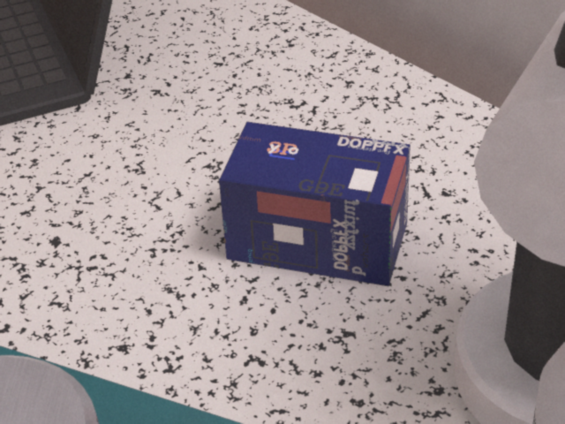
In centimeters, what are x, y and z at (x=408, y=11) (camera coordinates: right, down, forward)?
(11.1, -17.6, 106.2)

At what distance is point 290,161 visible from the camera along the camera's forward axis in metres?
0.810

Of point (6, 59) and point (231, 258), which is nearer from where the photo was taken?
point (231, 258)

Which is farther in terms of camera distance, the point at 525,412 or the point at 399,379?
the point at 399,379

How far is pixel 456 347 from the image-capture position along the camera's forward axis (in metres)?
0.747

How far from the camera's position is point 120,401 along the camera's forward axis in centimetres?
50.4

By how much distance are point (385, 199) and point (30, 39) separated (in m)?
0.412

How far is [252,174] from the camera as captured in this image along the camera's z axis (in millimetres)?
801

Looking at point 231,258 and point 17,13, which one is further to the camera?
point 17,13

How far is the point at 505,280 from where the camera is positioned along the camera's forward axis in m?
0.776

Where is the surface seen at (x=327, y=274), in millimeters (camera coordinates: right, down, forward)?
(31, 43, 831)

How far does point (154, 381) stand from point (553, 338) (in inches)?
9.95

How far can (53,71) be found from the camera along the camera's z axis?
1.005m

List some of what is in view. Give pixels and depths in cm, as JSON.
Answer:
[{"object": "box", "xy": [315, 202], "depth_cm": 79.0}]

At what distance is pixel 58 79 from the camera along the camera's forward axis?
99.7cm

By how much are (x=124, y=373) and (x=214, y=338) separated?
63 millimetres

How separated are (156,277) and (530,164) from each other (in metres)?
0.330

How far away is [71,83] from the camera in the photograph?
0.993m
